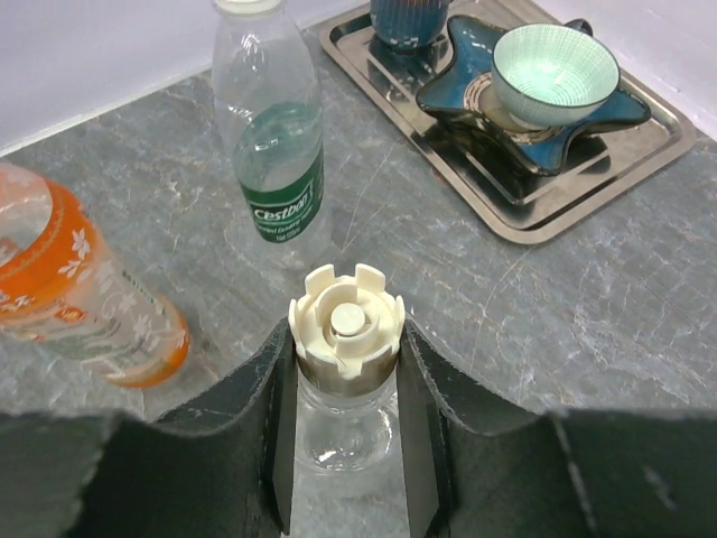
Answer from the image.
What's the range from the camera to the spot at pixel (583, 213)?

Relative to the camera, the spot at pixel (583, 213) sits at a depth of 38.5 cm.

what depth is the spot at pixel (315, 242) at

As far as I can tell, the spot at pixel (315, 242) is 33.5 cm from the camera.

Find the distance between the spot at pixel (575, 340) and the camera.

The distance from the camera to the spot at pixel (575, 340) is 34.0 cm.

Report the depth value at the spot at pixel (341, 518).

The z-distance from the camera to the spot at pixel (341, 518) is 28.1 cm.

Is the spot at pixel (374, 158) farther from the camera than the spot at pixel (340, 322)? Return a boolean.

True

